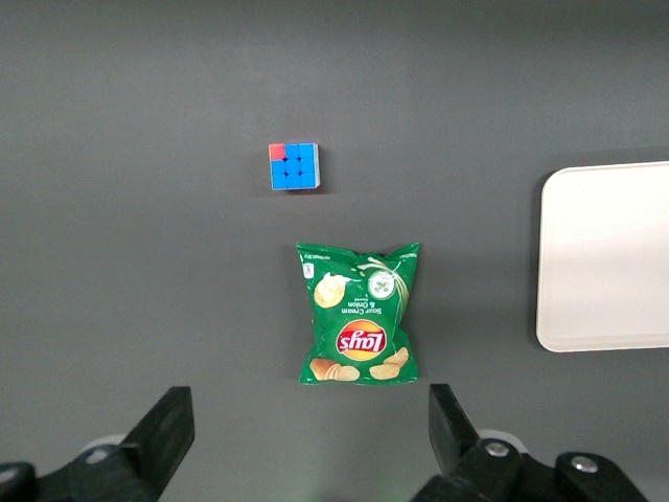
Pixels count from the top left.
[INFO] nearer of the spot at column 40, row 486 and the spot at column 599, row 414: the spot at column 40, row 486
[INFO] the tray at pixel column 612, row 261 depth from viewpoint: 558 mm
[INFO] real distance the spot at column 446, row 251 to the tray at pixel column 612, row 261: 229 mm
